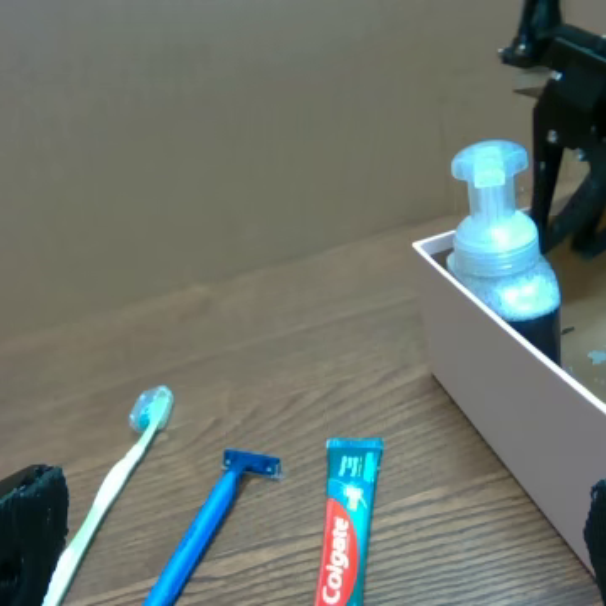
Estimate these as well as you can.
In the camera image, which way does the gripper travel when it goes straight from the teal toothpaste tube at (354, 455) over to the toothbrush at (148, 414): right or left?
left
From the camera's view, to catch the bottle at (497, 263) before it topples sideways into the teal toothpaste tube at (354, 455), put the support on its left or right side?
left
If this picture were projected onto a translucent screen, which side would the toothbrush at (148, 414) be on for someone watching from behind it: right or left?
right
Sweeping a ruler's edge bottom-to-top across the picture, which object does it meet first, the toothbrush at (148, 414) or the bottle at (497, 263)?
the toothbrush
Would the lens need a longer focus distance for the toothbrush at (148, 414) than for the bottle at (497, 263)?
yes
